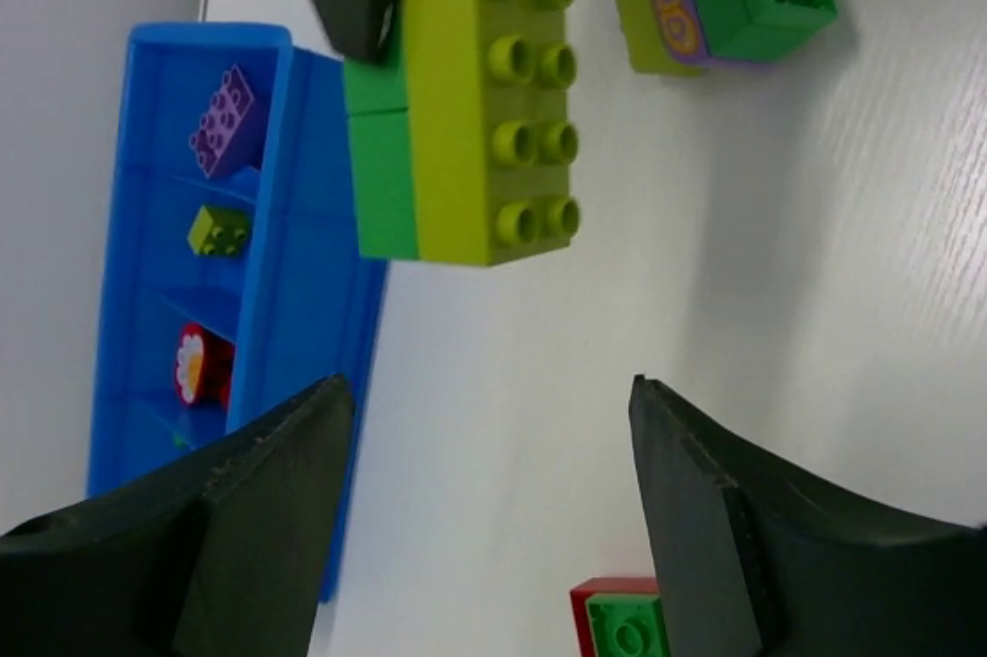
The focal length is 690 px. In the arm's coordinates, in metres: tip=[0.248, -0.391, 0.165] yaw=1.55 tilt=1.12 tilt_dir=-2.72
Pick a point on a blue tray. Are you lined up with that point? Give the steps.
Blue tray: at (313, 234)
Going straight down, the gripper lands at: (767, 374)
Gap right in the image ≈ -0.214 m
Gap up in the image ≈ 0.073 m
Image right, in the arm's axes = (cos(yaw), sin(yaw)) = (cos(1.55), sin(1.55)) = (0.021, 1.000)
Image up, in the arm's axes = (-sin(yaw), cos(yaw)) = (-1.000, 0.021)
Move = gap right * image right + gap up * image up = -0.214 * (0.021, 1.000) + 0.073 * (-1.000, 0.021) = (-0.077, -0.212) m
Goal = tip + move = (0.248, -0.391) + (-0.077, -0.212) = (0.171, -0.603) m
Distance to move = sqrt((-0.077)^2 + (-0.212)^2) = 0.226 m
Lined up (within 0.02 m)? 0.226 >= 0.02, so no
